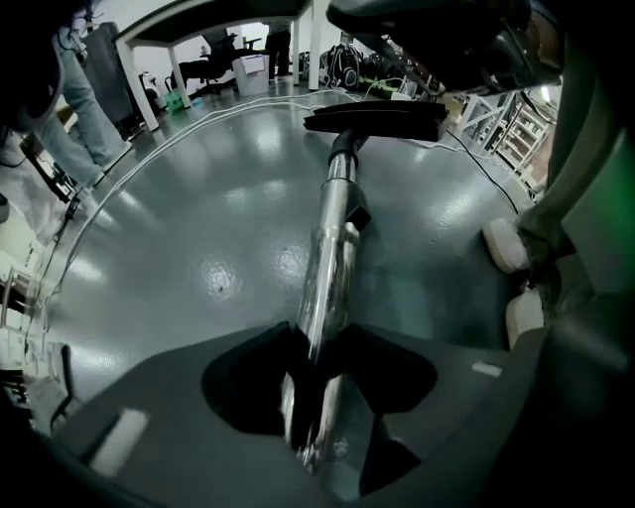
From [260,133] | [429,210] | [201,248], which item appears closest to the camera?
[201,248]

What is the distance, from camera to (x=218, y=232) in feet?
0.482

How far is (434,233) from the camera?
0.540 ft

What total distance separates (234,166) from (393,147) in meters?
0.319

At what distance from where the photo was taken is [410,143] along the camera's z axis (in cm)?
29.7

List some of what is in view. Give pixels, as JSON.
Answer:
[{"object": "chrome wand", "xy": [332, 248]}, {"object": "black floor nozzle", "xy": [377, 119]}]

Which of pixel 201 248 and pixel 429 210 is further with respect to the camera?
pixel 429 210

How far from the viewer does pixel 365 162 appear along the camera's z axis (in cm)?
22.4

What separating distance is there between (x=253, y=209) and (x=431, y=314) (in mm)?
222

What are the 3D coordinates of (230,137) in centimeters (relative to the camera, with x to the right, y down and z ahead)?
(-20.6, -27.0, 27.0)

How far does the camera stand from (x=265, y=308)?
0.116 meters

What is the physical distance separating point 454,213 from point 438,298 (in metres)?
0.154

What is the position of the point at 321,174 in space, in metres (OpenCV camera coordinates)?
(0.005, -0.112, 0.199)

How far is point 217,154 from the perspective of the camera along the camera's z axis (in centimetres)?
23.1

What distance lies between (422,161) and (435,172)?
38 mm

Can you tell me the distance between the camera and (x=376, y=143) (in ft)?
0.875

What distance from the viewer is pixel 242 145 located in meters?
0.245

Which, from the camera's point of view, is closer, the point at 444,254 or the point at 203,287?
the point at 203,287
